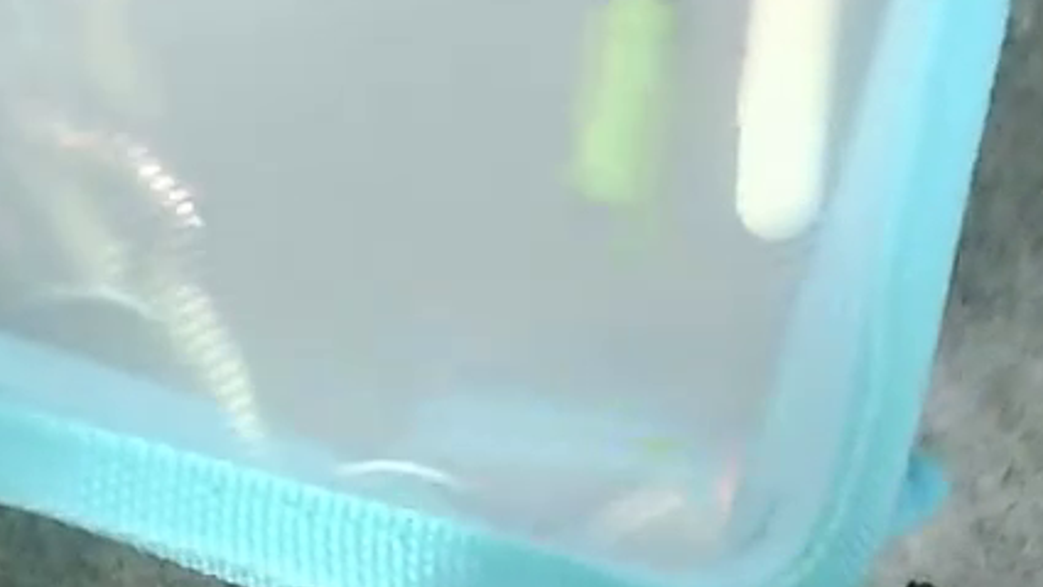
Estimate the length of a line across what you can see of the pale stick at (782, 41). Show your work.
Real size ≈ 1.6 cm
Edge pixels: (747, 38), (835, 46)
Apparent size = √((835 - 747)² + (46 - 38)²) = 88 px
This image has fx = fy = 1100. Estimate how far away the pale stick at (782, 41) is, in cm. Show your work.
Depth = focal length · real size / apparent size = 1100 · 1.6 / 88 = 20.0 cm
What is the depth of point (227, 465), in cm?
13.5
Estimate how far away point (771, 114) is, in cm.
20.2
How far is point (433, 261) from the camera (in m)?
0.200
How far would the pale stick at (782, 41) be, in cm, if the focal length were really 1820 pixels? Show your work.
Depth = focal length · real size / apparent size = 1820 · 1.6 / 88 = 33.1 cm
